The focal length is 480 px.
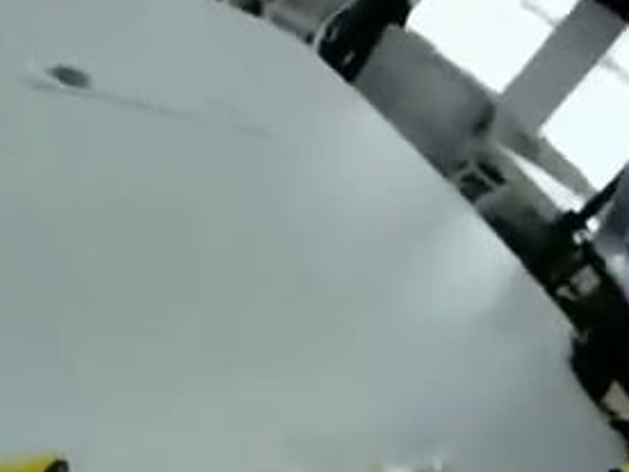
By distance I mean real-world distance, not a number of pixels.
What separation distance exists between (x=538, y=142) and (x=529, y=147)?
0.127 m

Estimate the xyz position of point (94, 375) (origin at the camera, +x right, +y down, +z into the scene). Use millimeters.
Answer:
(-105, 65, 205)

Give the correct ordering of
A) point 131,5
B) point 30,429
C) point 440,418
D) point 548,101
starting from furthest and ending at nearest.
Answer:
point 548,101 → point 131,5 → point 440,418 → point 30,429

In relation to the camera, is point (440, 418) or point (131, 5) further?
point (131, 5)

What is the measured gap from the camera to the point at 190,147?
41.9 centimetres

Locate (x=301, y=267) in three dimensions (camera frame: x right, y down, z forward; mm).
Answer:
(-10, 25, 379)

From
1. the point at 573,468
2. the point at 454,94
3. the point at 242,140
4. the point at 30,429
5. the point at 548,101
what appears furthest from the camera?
the point at 548,101

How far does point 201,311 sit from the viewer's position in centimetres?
28.0

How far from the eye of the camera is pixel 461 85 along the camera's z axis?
1494 millimetres

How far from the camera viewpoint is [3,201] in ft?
0.795

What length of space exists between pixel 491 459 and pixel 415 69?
1338 mm

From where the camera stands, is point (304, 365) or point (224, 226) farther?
point (224, 226)

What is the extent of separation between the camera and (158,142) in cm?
39.5

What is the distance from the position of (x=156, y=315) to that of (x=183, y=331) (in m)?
0.018

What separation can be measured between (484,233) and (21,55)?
709 millimetres

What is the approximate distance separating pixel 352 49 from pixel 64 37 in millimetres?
3582

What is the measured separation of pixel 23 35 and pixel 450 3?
553.8 cm

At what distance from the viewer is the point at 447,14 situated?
4992mm

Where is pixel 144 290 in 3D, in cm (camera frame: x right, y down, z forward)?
(-9.8, 3.1, 26.6)

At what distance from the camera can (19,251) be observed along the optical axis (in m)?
0.227

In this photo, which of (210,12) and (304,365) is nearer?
(304,365)

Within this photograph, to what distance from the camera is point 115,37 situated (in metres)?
0.510

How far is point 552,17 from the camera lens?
168.76 inches
